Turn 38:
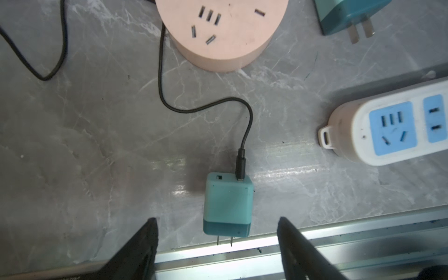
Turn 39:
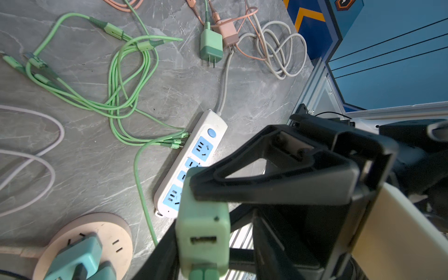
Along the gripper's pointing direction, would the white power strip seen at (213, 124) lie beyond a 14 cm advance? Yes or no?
Yes.

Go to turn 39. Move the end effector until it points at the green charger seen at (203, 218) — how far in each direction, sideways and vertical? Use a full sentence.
The lateral and vertical move bringing the gripper in line with the green charger seen at (203, 218) is 0.6 cm left and 2.3 cm up.

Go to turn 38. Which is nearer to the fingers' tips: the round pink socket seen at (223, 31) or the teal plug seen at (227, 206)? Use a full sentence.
Given the round pink socket seen at (223, 31) and the teal plug seen at (227, 206), the closer one to the gripper is the teal plug.

